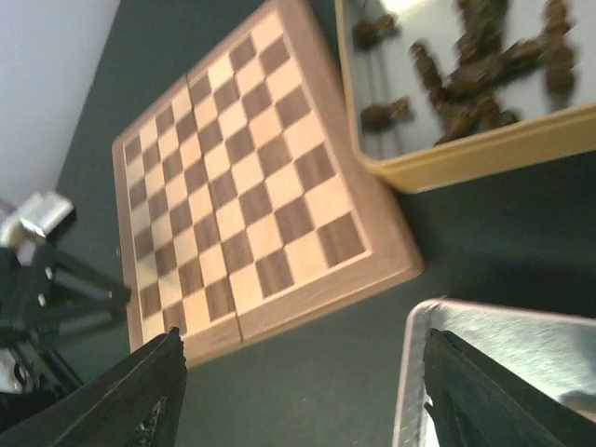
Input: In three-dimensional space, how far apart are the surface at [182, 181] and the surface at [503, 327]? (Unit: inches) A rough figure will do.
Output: approx. 12 inches
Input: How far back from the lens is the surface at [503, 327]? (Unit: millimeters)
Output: approx. 208 millimeters
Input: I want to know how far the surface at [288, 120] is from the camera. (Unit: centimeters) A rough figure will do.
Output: approx. 30 centimeters
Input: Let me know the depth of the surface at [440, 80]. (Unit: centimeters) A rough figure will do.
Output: approx. 25 centimeters
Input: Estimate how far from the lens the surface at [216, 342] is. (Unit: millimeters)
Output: approx. 295 millimeters
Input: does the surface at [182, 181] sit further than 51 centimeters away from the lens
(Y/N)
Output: N
